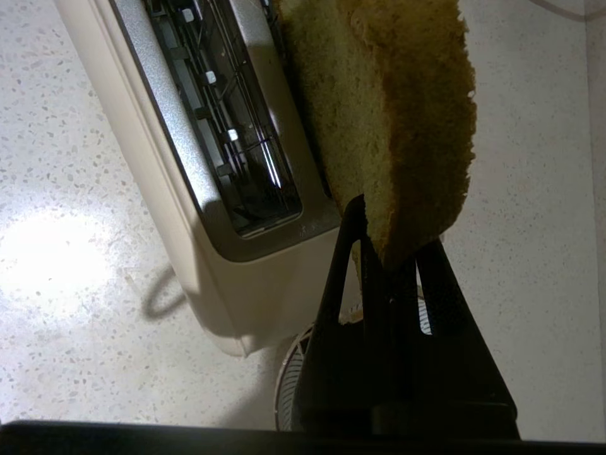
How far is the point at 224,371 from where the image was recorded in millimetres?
340

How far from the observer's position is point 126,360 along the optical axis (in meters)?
0.317

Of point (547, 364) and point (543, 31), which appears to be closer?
point (543, 31)

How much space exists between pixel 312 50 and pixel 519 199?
363mm

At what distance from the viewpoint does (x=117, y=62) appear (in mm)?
147

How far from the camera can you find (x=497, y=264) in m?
0.412

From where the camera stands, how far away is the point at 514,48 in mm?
392

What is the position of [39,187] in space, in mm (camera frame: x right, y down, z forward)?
(-175, -27, 289)

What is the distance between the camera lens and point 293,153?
170mm

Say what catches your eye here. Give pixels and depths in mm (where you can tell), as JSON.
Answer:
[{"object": "green bread", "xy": [392, 114]}, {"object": "cream toaster", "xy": [216, 145], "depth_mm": 164}]

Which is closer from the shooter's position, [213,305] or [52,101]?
[213,305]

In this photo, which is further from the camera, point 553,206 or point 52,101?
point 553,206

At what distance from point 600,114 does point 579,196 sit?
0.094m

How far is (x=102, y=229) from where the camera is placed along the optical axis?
303mm

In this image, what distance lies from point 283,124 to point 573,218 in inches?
16.61

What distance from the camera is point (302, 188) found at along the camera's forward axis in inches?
6.82

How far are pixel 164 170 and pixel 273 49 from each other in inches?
2.51

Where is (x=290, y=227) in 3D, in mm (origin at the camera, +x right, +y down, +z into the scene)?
(-5, 0, 173)
